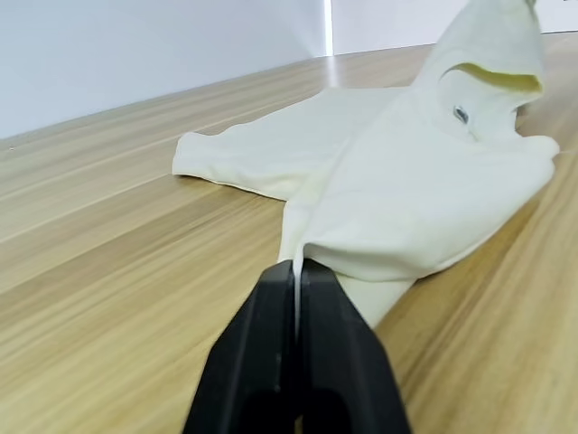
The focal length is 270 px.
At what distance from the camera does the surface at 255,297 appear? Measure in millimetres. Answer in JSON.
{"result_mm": 73}

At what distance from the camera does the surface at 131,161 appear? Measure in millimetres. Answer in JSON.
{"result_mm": 307}

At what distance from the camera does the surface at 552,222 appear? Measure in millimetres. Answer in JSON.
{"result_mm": 140}

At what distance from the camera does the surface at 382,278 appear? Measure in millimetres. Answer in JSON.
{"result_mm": 107}

